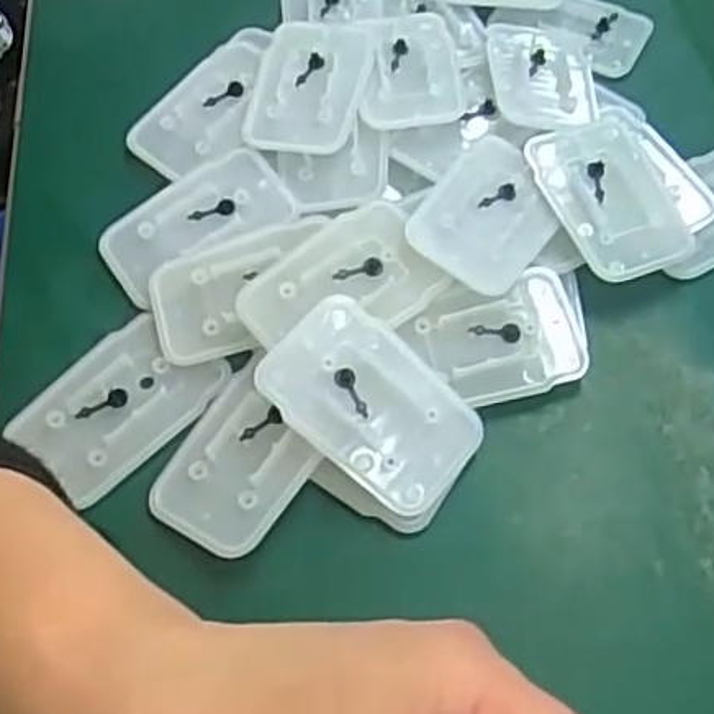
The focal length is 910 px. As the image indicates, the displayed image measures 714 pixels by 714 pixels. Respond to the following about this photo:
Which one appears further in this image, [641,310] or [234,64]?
[234,64]

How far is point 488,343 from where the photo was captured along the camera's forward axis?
1.014ft

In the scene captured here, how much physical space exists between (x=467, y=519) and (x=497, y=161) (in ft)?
0.44

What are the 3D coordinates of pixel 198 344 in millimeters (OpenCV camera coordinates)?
(-54, -5, 318)

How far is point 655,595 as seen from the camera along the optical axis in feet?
0.91

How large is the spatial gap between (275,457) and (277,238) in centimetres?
8.4

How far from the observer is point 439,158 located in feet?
1.13

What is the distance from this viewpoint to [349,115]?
13.70 inches

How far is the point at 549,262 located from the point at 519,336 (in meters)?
0.03

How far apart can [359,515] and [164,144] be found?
6.79 inches

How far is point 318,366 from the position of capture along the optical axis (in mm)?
294

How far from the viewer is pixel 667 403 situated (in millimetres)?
304

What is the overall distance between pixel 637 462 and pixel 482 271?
0.08 metres

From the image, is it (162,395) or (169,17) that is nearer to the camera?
(162,395)

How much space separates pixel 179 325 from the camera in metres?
0.32

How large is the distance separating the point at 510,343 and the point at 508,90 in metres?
0.11

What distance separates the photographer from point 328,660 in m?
0.18

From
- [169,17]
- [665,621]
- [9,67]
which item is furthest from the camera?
[9,67]

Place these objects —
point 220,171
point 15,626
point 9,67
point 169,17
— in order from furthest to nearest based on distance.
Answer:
1. point 9,67
2. point 169,17
3. point 220,171
4. point 15,626

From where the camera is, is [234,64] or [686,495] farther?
[234,64]

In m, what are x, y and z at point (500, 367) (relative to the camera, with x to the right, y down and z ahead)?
(0.048, 0.003, 0.305)

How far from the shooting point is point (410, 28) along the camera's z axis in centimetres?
37.4

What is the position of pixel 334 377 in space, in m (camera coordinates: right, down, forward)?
(-0.007, 0.006, 0.295)
